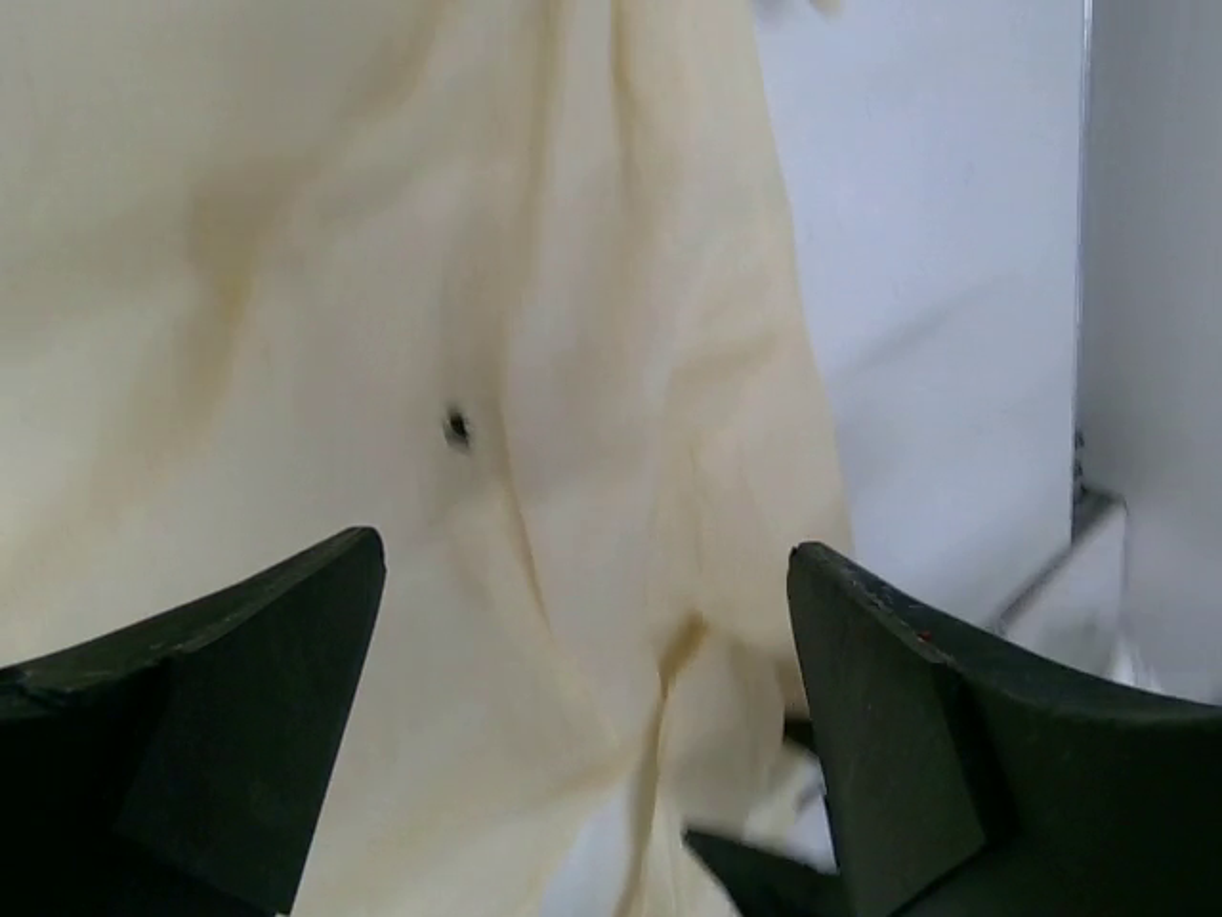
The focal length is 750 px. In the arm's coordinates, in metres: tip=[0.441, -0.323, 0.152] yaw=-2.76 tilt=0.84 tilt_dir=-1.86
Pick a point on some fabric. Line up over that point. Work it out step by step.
Fabric: at (430, 272)
Where the gripper would land: (383, 437)
Offset right in the image ~ 0.019 m
Offset up in the image ~ 0.053 m
Image right, in the arm's axes = (cos(yaw), sin(yaw)) = (cos(-2.76), sin(-2.76)) = (-0.928, -0.372)
Image up, in the arm's axes = (-sin(yaw), cos(yaw)) = (0.372, -0.928)
Move = offset right * image right + offset up * image up = 0.019 * (-0.928, -0.372) + 0.053 * (0.372, -0.928) = (0.002, -0.056) m
Target = tip + move = (0.441, -0.323) + (0.002, -0.056) = (0.443, -0.379) m
Distance to move = sqrt(0.002**2 + (-0.056)**2) = 0.056 m
Lined up to begin with (within 0.02 m)? 0.056 >= 0.02, so no
